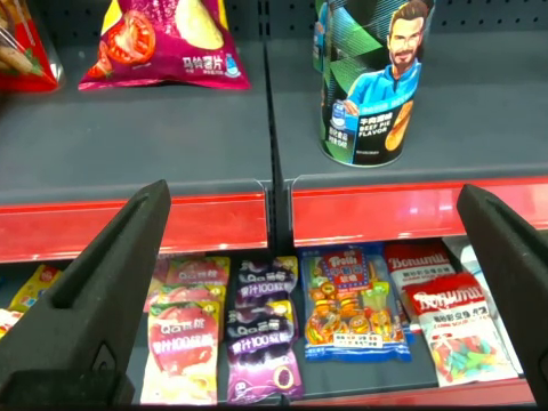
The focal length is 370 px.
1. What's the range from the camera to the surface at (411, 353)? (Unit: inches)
It's roughly 22.5 inches from the lens.
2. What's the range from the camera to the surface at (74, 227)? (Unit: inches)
It's roughly 10.5 inches from the lens.
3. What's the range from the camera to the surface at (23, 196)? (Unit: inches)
It's roughly 10.4 inches from the lens.
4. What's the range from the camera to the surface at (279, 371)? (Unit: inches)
It's roughly 21.6 inches from the lens.
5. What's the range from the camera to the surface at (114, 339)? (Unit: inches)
It's roughly 3.4 inches from the lens.
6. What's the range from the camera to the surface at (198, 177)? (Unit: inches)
It's roughly 10.6 inches from the lens.
